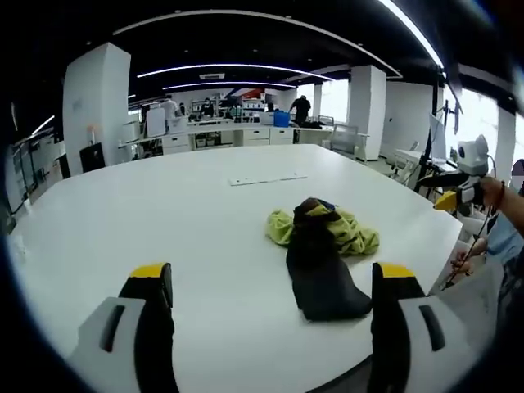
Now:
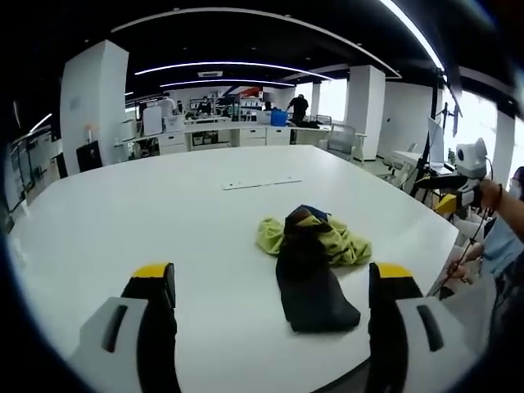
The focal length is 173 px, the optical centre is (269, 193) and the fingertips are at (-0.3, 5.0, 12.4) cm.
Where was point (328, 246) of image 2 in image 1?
[337, 235]
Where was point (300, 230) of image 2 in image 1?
[310, 219]
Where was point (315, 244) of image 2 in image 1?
[325, 232]
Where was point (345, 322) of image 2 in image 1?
[357, 310]
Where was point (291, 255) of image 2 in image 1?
[302, 244]
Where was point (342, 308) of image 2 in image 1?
[354, 296]
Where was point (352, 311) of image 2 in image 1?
[364, 298]
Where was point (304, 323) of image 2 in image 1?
[316, 311]
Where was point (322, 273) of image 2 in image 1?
[332, 262]
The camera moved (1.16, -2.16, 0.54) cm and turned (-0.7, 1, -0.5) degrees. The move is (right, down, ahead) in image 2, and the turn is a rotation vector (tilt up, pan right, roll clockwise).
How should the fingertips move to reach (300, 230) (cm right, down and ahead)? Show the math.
In image 1: (310, 219)
Lens distortion: small
With the camera's turn undone = (310, 219) rotated by (0.7, -1, 0.5) degrees = (307, 217)
Shift in y = 217 − 230 = -13 px
Pixels from centre = 217 − 193 = 24 px
Depth = (focal length × move down − pixels from centre × move ahead) / shift = (173 × (-2.16) − 24 × 0.54) / (-13) = (-373.68 − 12.96) / (-13) = -386.64 / (-13) = 29.7 cm
Right of the camera ≈ 5.5 cm
Down from the camera ≈ 6.6 cm
Offset = (right, down, depth) − fingertips = (5.5, 6.6, 29.7) − (-0.3, 5.0, 12.4) = (5.8, 1.6, 17.3) cm
Would closing now pinch that exact spot? no
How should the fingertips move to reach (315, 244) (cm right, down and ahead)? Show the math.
In image 1: (325, 232)
Lens distortion: small
With the camera's turn undone = (325, 232) rotated by (0.7, -1, 0.5) degrees = (321, 230)
Shift in y = 230 − 244 = -14 px
Pixels from centre = 230 − 193 = 37 px
Depth = (focal length × move down − pixels from centre × move ahead) / shift = (173 × (-2.16) − 37 × 0.54) / (-14) = (-373.68 − 19.98) / (-14) = -393.66 / (-14) = 28.1 cm
Right of the camera ≈ 7.9 cm
Down from the camera ≈ 8.8 cm
Offset = (right, down, depth) − fingertips = (7.9, 8.8, 28.1) − (-0.3, 5.0, 12.4) = (8.2, 3.8, 15.7) cm
Would closing now pinch that exact spot? no
